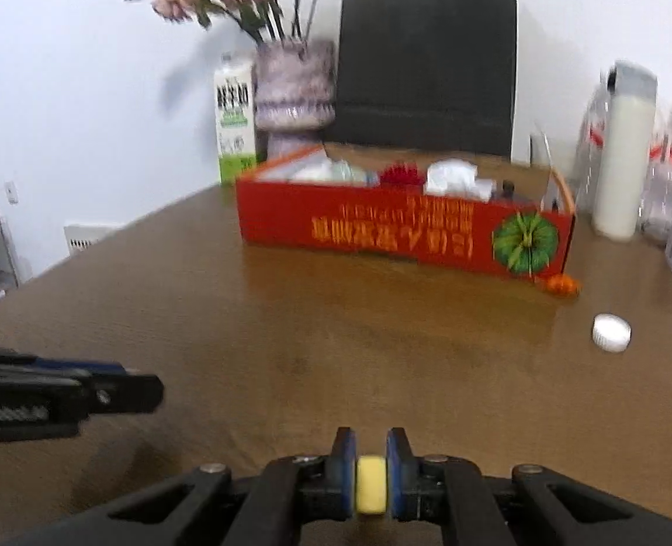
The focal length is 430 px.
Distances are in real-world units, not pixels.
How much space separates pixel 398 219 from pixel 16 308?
39.8cm

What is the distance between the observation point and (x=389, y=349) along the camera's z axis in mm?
276

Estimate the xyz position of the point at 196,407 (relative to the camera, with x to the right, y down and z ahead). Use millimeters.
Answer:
(-81, 75, 232)

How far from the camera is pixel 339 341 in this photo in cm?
28.6

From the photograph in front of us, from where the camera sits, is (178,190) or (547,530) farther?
(178,190)

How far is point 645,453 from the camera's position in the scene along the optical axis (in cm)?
17.6

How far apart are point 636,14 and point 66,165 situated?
1387 millimetres

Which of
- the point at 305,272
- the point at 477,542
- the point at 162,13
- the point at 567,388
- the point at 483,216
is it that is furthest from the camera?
the point at 162,13

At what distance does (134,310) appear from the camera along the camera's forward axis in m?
0.342

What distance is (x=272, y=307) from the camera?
1.091 feet

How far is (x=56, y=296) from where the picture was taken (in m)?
0.382

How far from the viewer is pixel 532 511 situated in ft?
0.220

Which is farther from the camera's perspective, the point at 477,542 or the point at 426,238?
the point at 426,238

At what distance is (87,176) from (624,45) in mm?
1265

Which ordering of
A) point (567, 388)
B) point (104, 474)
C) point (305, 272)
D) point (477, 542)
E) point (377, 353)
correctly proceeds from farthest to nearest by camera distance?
1. point (305, 272)
2. point (377, 353)
3. point (567, 388)
4. point (104, 474)
5. point (477, 542)

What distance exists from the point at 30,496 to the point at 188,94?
33.29 inches

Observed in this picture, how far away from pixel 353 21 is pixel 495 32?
20.0cm

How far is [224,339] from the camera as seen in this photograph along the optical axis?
0.296 meters

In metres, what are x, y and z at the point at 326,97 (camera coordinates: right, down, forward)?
(-0.019, -0.273, 0.638)

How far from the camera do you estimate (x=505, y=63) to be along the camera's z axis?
48.9 cm

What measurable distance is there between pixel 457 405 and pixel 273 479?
6.57 inches

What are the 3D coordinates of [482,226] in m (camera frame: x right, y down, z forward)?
(0.124, -0.042, 0.356)
